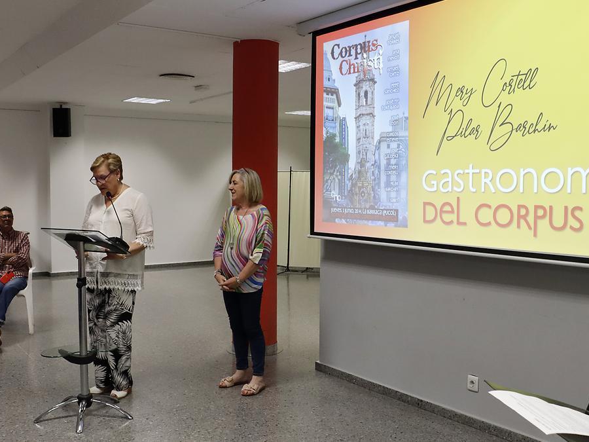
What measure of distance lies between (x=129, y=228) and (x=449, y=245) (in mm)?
2024

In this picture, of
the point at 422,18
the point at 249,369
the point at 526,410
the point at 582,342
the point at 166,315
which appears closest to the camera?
the point at 526,410

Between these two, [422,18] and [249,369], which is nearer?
[422,18]

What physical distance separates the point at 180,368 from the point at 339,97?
2.42 meters

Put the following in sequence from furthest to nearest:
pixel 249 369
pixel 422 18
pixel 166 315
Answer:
pixel 166 315 → pixel 249 369 → pixel 422 18

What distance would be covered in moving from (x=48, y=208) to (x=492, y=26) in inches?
333

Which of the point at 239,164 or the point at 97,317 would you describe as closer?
the point at 97,317

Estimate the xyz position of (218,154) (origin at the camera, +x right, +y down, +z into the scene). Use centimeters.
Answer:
(-138, -121, 1164)

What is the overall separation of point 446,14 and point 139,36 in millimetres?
2643

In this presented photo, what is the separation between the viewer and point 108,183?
13.5ft

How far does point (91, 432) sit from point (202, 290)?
16.3 ft

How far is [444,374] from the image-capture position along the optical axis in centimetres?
393

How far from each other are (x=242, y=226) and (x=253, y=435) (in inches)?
52.2

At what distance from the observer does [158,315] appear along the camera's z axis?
7.07 m

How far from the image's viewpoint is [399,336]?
422cm

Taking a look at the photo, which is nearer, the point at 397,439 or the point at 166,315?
the point at 397,439

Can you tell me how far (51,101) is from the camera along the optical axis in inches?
379

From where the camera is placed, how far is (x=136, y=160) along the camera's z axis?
1081cm

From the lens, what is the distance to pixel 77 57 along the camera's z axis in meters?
6.12

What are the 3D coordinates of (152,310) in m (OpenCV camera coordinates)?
(-1.62, 1.02, 7.32)

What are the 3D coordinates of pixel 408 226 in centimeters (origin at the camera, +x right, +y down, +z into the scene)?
(72, 3, 401)

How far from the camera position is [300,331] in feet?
20.6

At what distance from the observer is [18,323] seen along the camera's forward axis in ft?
22.1
